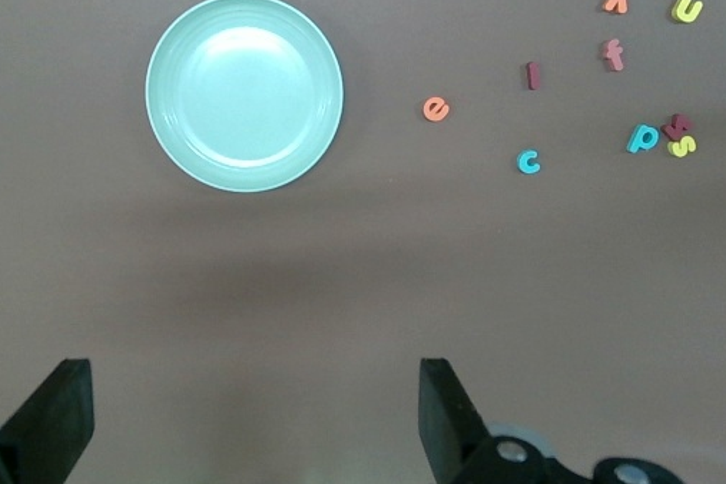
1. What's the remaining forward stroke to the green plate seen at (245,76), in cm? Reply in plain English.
Along the gripper's pointing direction, the green plate seen at (245,76) lies ahead of the fingertips by 42 cm.
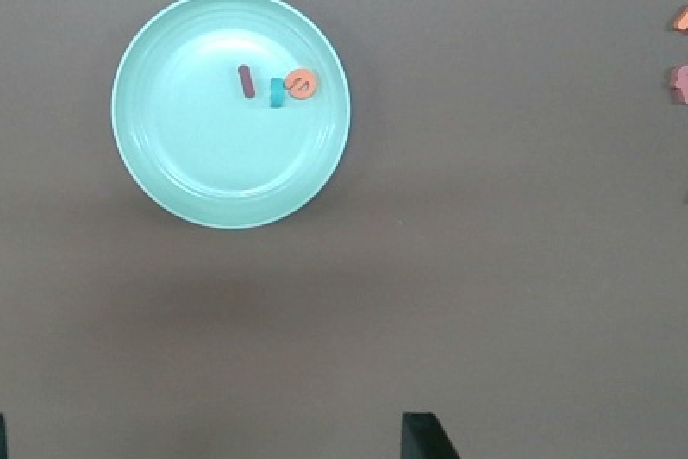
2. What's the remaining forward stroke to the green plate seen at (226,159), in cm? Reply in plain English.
Along the gripper's pointing direction, the green plate seen at (226,159) lies ahead of the fingertips by 42 cm.
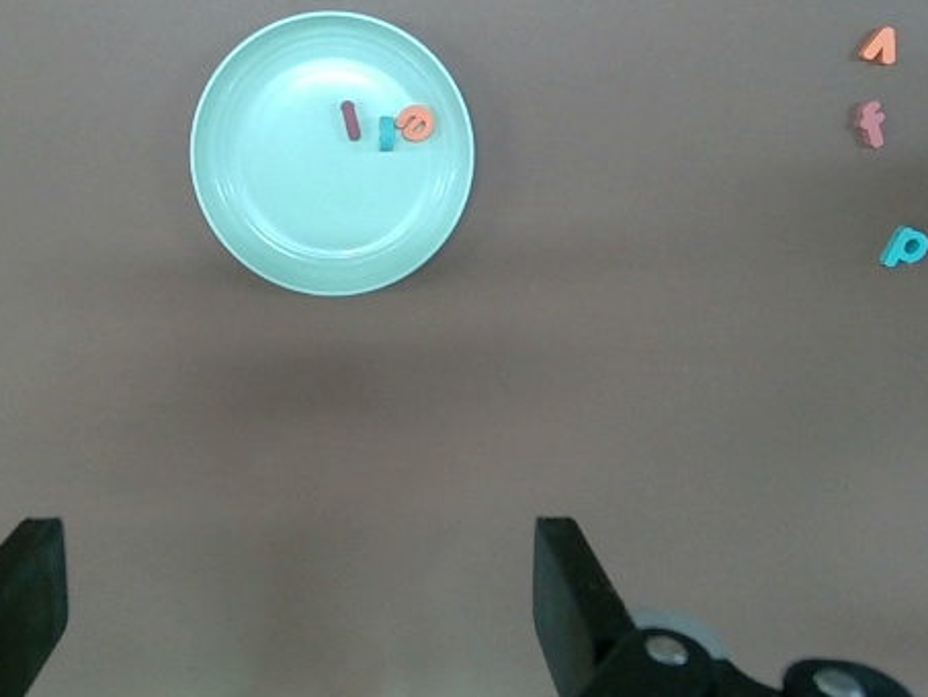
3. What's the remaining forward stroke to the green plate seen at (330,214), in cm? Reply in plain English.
Along the gripper's pointing direction, the green plate seen at (330,214) lies ahead of the fingertips by 42 cm.
